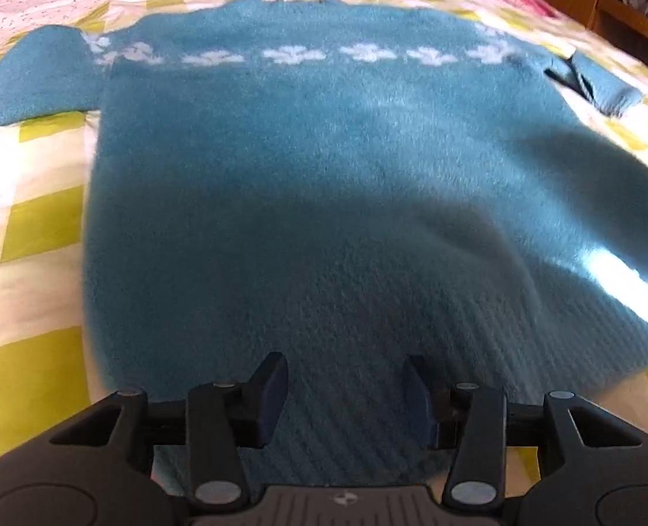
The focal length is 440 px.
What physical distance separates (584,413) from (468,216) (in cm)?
16.9

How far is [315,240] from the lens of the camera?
0.21 metres

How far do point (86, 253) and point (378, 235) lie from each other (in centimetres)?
14.6

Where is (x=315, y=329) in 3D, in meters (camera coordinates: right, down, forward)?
(-0.004, 0.028, 0.180)

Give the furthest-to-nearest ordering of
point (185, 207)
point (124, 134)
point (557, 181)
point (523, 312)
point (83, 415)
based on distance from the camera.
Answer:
point (557, 181)
point (124, 134)
point (185, 207)
point (523, 312)
point (83, 415)

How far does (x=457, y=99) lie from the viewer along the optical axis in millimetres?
346

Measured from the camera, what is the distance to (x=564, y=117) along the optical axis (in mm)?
356

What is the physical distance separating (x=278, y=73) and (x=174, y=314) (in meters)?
0.23

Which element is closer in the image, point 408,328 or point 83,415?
point 83,415

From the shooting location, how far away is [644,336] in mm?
199

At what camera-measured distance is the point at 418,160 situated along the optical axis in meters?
0.27

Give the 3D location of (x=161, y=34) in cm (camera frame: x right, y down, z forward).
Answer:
(-16.3, -22.5, 36.6)

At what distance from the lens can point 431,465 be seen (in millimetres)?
140

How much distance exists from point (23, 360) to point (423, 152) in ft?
0.87

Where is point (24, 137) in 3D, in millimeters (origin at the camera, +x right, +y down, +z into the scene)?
(-224, -93, 257)

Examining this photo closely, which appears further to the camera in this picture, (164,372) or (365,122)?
(365,122)

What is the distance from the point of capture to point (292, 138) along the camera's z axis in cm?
26.9

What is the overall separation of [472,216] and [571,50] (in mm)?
584

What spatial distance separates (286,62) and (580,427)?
358 millimetres

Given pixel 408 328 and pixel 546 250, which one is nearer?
pixel 408 328

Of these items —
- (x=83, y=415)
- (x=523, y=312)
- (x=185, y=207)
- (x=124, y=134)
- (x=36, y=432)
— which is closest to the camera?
(x=83, y=415)

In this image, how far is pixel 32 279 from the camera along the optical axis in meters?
0.20

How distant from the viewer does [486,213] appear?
243mm
